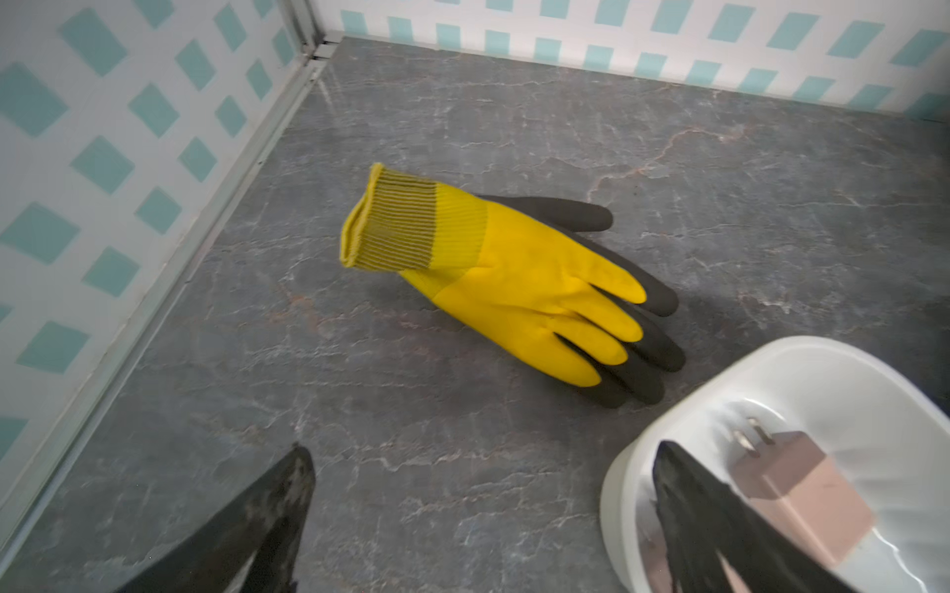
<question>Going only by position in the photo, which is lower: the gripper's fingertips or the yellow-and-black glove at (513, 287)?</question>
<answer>The gripper's fingertips.</answer>
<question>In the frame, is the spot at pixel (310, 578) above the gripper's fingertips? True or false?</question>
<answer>False.</answer>
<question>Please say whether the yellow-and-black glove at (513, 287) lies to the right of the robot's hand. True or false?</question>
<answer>True.</answer>
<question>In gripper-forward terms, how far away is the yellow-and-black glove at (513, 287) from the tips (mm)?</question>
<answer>141 mm.</answer>
